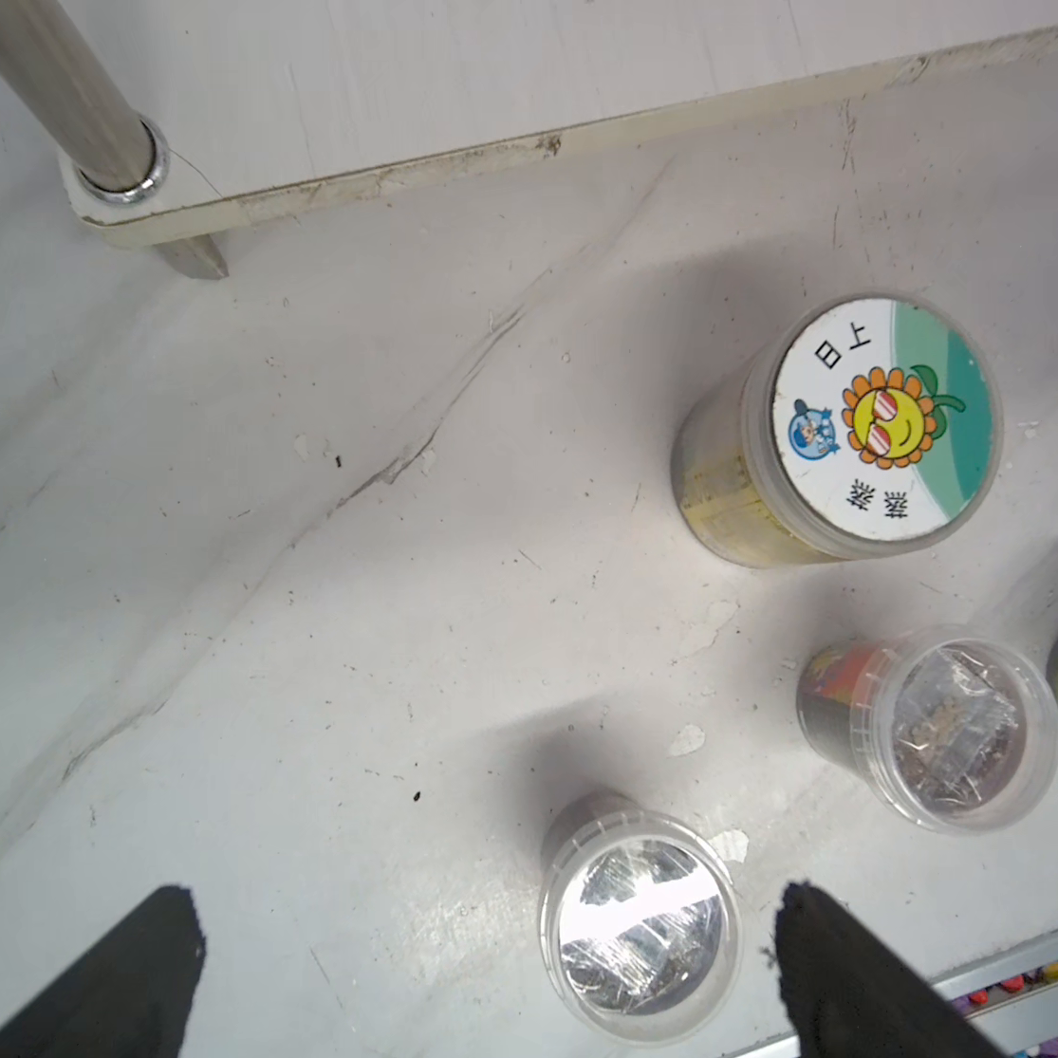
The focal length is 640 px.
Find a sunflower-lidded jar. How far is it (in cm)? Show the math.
Position in the image: (837, 456)
Edges: (765, 350), (915, 549)
Size in pixels = √((915 - 765)² + (549 - 350)²) = 249 px
Actual size ≈ 7.7 cm
Depth = focal length × actual size / size in pixels = 640 × 7.7 / 249 = 19.8 cm
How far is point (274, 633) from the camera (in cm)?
27.5
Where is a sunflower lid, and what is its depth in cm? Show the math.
Position in the image: (881, 397)
Edges: (830, 308), (936, 530)
Size in pixels = √((936 - 830)² + (530 - 308)²) = 246 px
Actual size ≈ 7.6 cm
Depth = focal length × actual size / size in pixels = 640 × 7.6 / 246 = 19.8 cm
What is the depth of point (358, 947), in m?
0.270
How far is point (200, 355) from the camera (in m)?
0.280
